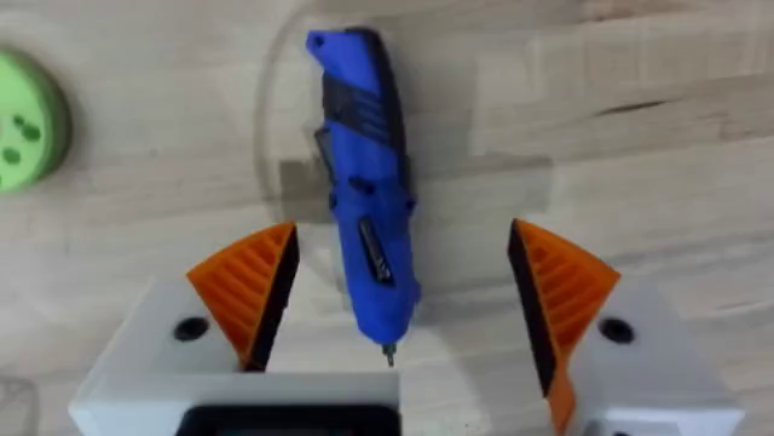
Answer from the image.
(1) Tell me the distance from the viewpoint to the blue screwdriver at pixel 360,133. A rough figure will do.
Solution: 0.26 meters
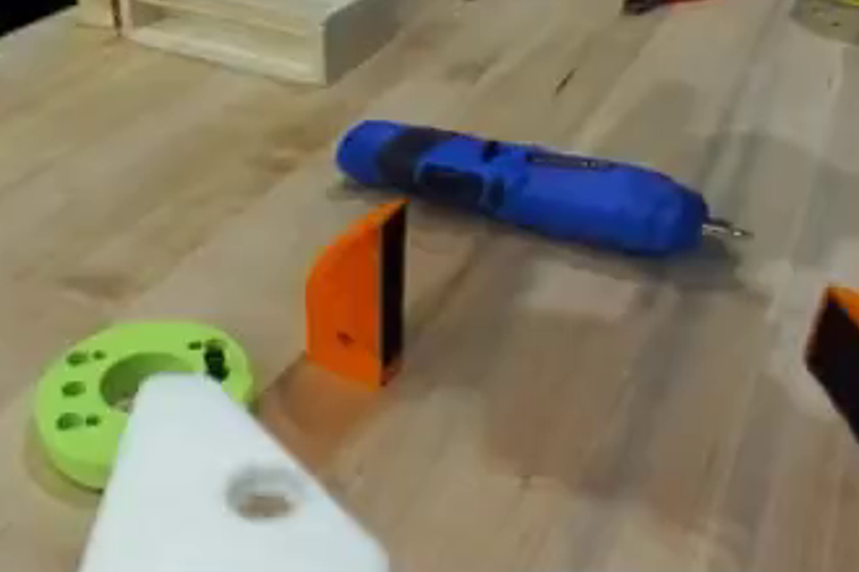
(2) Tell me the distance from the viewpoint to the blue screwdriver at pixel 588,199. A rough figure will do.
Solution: 0.49 meters
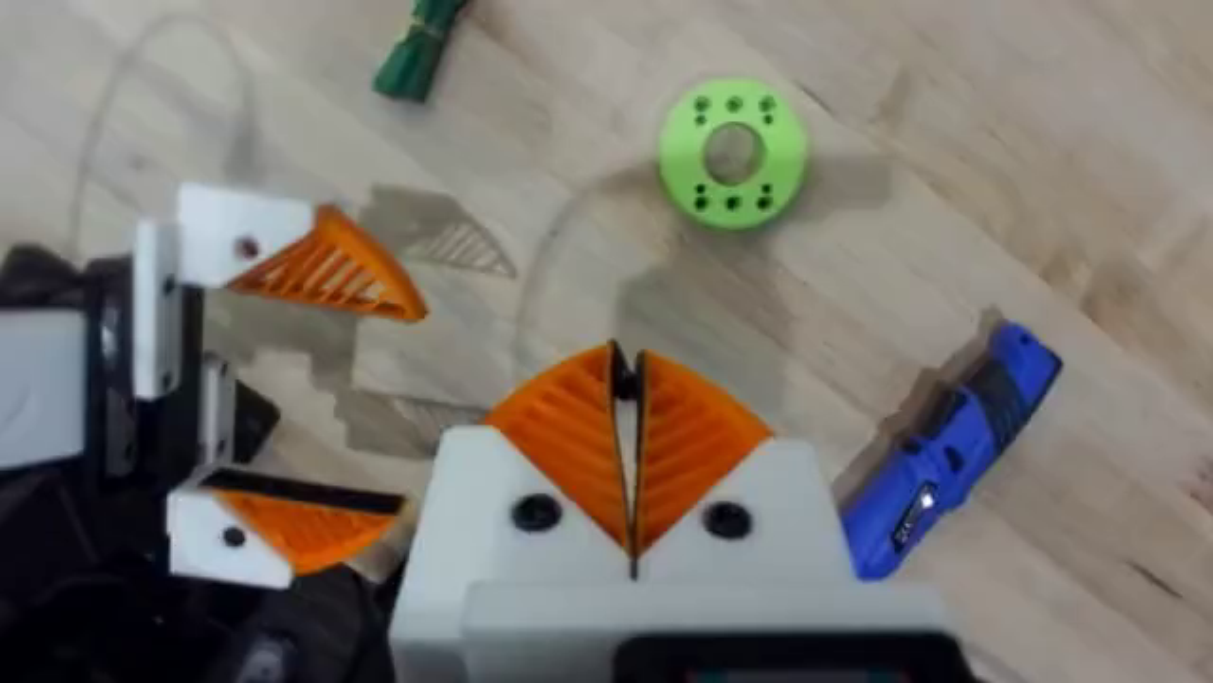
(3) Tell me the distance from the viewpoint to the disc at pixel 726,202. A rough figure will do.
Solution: 0.43 meters
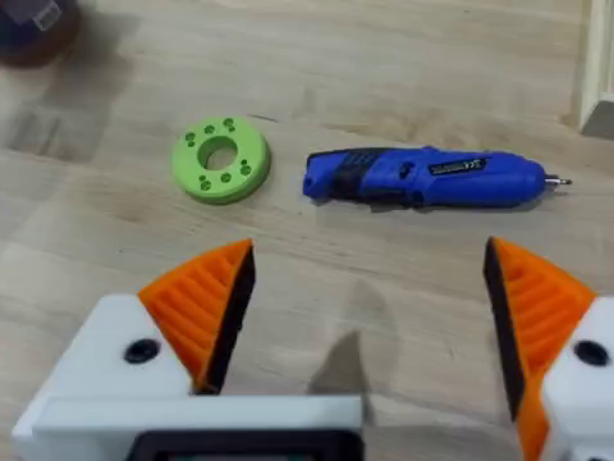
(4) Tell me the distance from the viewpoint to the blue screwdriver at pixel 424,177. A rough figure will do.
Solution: 0.39 meters
